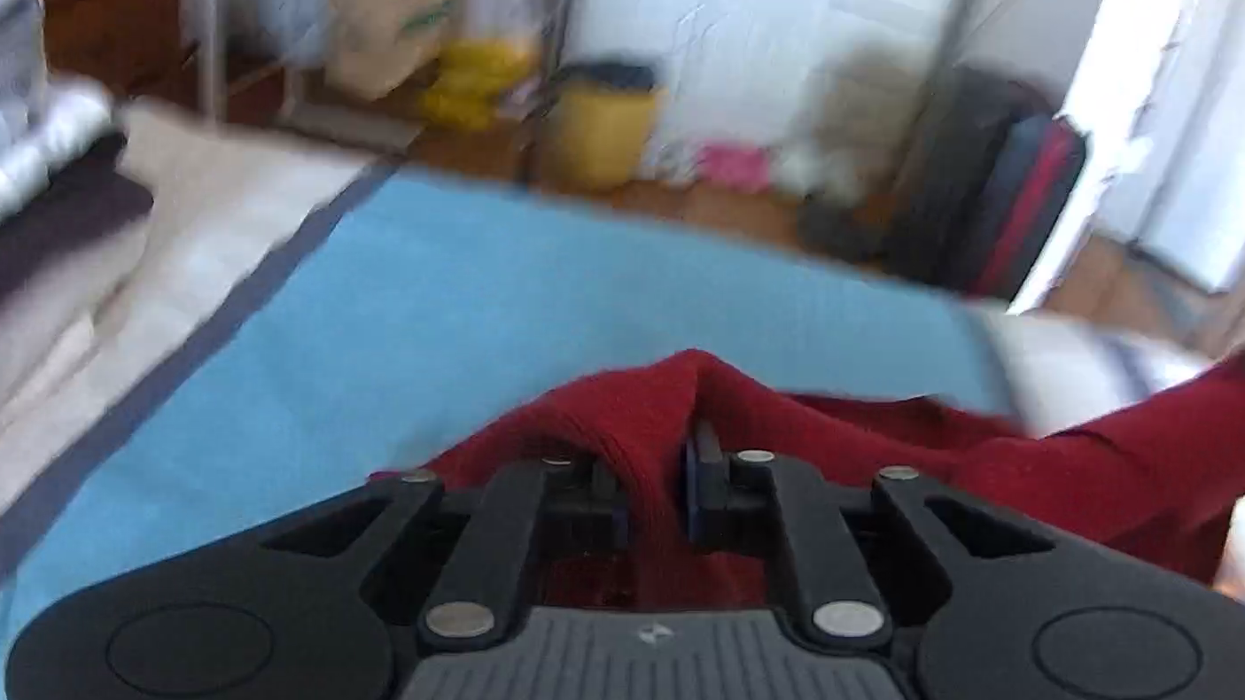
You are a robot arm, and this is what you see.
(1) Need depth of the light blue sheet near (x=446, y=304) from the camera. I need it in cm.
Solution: About 39.3 centimetres from the camera.
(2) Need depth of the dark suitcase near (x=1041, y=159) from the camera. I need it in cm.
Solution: About 101.1 centimetres from the camera.
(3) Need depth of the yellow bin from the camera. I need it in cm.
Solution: About 138.9 centimetres from the camera.
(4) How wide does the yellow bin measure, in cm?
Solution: It's about 22.2 centimetres across.
